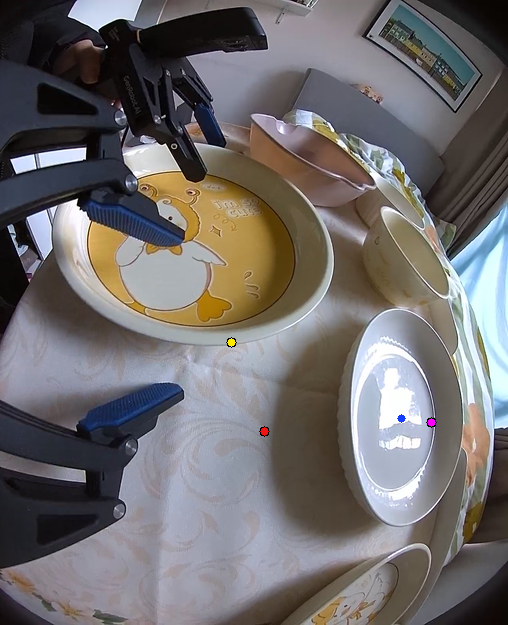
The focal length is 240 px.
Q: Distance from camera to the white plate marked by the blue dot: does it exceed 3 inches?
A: yes
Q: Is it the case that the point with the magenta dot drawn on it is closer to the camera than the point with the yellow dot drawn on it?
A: no
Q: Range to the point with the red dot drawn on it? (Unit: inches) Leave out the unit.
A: 4.9
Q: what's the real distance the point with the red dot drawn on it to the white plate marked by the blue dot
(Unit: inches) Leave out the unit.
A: 5.2
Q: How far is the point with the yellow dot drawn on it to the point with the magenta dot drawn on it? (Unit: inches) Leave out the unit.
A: 8.8
